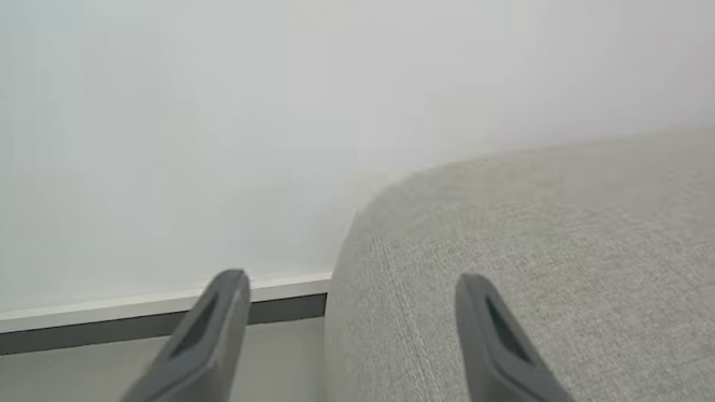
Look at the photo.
Which sits closer to the camera, pixel (511,230) or pixel (602,16), in this frame? Tell me briefly.

Pixel (511,230) is closer.

Range to pixel (111,291) in m? Tell me briefly.

Close to 0.667 m.

Camera-wise, pixel (397,151) or pixel (562,358), which is closer? Tell me briefly.

Looks like pixel (562,358).

